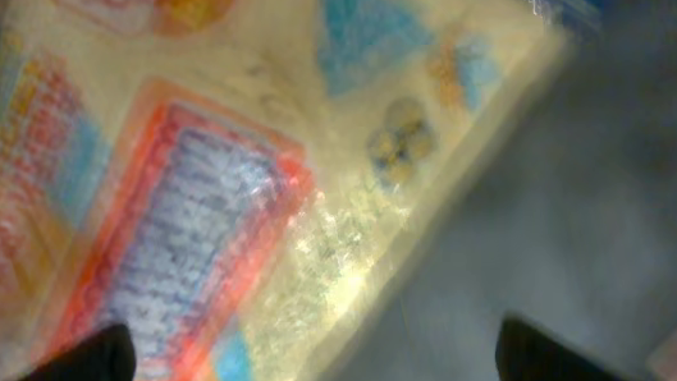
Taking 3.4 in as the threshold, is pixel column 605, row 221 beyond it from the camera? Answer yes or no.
yes

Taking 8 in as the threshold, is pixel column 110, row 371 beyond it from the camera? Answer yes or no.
no

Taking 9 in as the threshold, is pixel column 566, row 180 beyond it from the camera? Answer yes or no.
no

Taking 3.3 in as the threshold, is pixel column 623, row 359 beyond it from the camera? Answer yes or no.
yes

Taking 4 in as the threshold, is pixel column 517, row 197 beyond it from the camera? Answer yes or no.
yes

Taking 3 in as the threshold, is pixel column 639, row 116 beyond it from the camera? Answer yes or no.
yes

